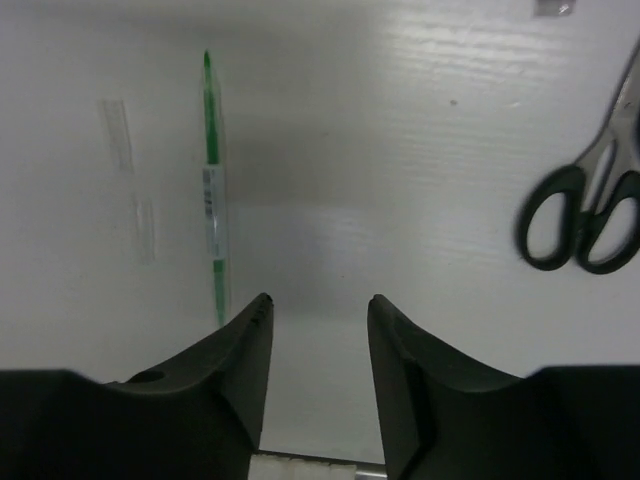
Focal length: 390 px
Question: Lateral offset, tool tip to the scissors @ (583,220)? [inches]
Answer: Right: 4.9 inches

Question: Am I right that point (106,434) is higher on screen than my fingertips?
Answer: No

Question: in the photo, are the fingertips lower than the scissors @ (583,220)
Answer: Yes

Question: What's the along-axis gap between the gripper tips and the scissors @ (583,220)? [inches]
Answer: Approx. 1.8 inches

